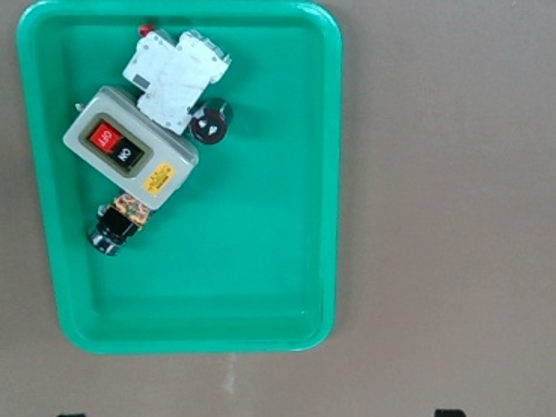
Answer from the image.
For pixel (324, 353) and pixel (134, 143), whose distance to the camera is larger? Answer: Pixel (324, 353)
Of the two, pixel (39, 282) and pixel (131, 3), which is closest to the camera? Answer: Pixel (131, 3)
how far away is pixel (517, 130) from the camera in this shot
(Unit: cm) Answer: Roughly 53.1 cm
